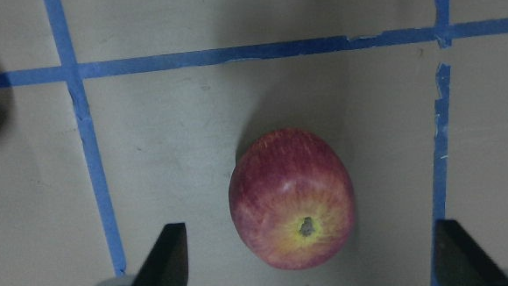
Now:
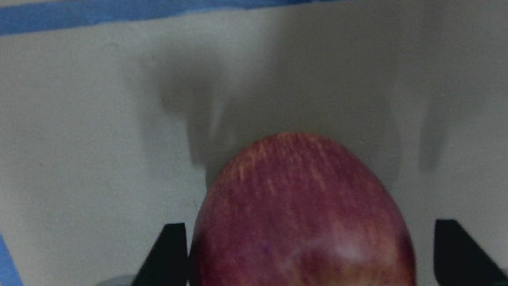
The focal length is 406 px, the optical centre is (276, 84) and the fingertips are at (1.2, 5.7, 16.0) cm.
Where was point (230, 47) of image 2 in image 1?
[253, 80]
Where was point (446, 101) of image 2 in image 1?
[378, 111]
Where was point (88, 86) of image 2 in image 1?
[171, 101]
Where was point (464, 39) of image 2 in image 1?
[386, 75]
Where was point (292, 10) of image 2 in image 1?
[288, 59]
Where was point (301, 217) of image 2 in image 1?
[298, 164]
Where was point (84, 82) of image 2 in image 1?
[169, 99]
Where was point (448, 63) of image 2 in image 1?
[377, 89]
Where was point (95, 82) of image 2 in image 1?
[176, 99]
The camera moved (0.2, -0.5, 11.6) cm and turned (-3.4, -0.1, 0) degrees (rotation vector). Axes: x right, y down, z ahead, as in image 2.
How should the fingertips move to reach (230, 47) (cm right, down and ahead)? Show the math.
Match in image 1: (253, 80)
Lens distortion: small
Without the rotation = (253, 80) rotated by (3.4, 0.1, 0) degrees = (254, 56)
Shift in x = 254 - 230 = 24 px
Pixels from centre = 254 - 276 = -22 px
Depth = (focal length · move right - pixels from centre · move ahead) / shift = (406 · 0.2 - (-22) · 11.6) / 24 = (81.2 - (-255.2)) / 24 = 336.4 / 24 = 14.0 cm
Right of the camera = (x - centre x) · depth / focal length = (230 - 276) · 14.0 / 406 = -1.6 cm
Down from the camera = (y - centre y) · depth / focal length = (47 - 84) · 14.0 / 406 = -1.3 cm
From the fingertips = (right, down, depth) - fingertips = (-1.6, -1.3, 14.0) - (1.2, 5.7, 16.0) = (-2.8, -7.0, -2.0) cm
Between the fingers? no
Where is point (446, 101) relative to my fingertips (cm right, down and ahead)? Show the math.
Match in image 1: (378, 111)
Lens distortion: small
Without the rotation = (378, 111) rotated by (3.4, 0.1, 0) degrees = (379, 87)
Shift in x = 379 - 446 = -67 px
Pixels from centre = 379 - 276 = 103 px
Depth = (focal length · move right - pixels from centre · move ahead) / shift = (406 · 0.2 - 103 · 11.6) / (-67) = (81.2 - 1194.8) / (-67) = -1113.6 / (-67) = 16.6 cm
Right of the camera = (x - centre x) · depth / focal length = (446 - 276) · 16.6 / 406 = 7.0 cm
Down from the camera = (y - centre y) · depth / focal length = (101 - 84) · 16.6 / 406 = 0.7 cm
From the fingertips = (right, down, depth) - fingertips = (7.0, 0.7, 16.6) - (1.2, 5.7, 16.0) = (5.8, -5.0, 0.6) cm
Between the fingers? no
